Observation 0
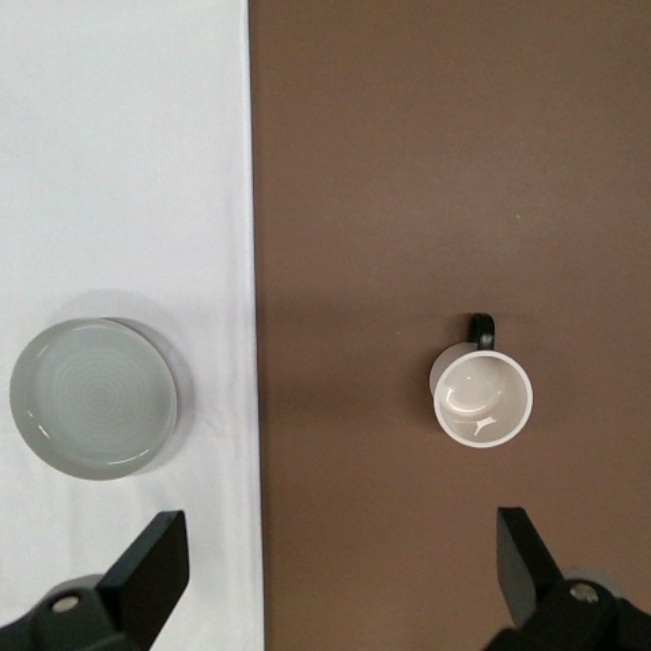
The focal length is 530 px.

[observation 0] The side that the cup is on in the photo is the right.
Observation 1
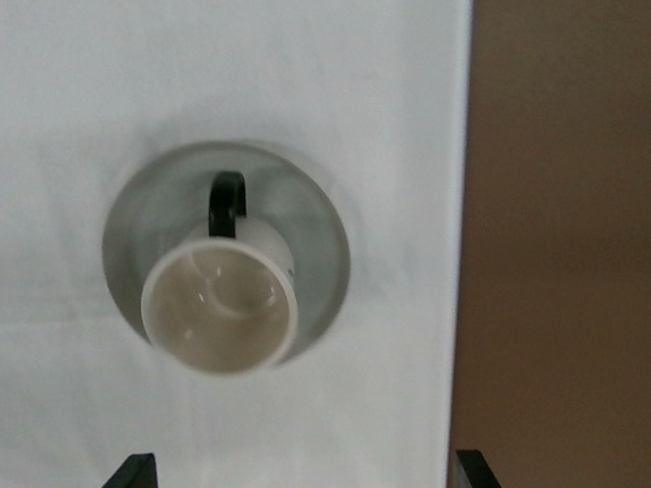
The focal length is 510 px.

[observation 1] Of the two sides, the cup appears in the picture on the left.
